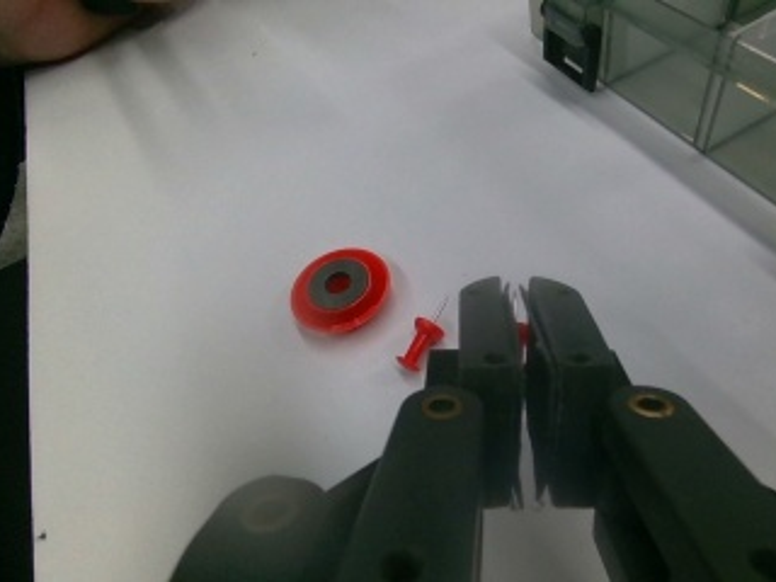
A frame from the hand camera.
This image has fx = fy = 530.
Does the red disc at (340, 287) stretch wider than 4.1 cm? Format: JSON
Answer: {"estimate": false}
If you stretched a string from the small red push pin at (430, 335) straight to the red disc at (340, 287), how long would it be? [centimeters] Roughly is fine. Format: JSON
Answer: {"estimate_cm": 3}
